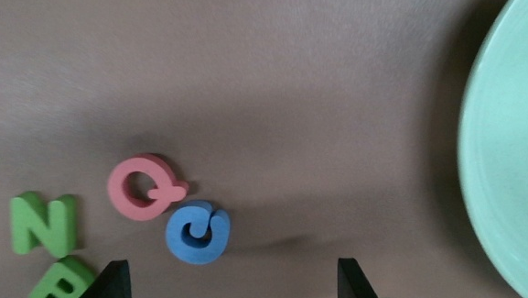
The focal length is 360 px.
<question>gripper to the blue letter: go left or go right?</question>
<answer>left</answer>
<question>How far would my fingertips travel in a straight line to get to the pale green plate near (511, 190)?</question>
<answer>13.7 cm</answer>
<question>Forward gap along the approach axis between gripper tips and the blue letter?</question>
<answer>1.6 cm</answer>
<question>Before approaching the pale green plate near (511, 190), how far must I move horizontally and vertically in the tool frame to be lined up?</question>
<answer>13.2 cm right; 3.4 cm up</answer>
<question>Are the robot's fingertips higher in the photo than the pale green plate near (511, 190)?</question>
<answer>no</answer>
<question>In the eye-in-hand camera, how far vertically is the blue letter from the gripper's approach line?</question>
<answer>1.0 cm up</answer>
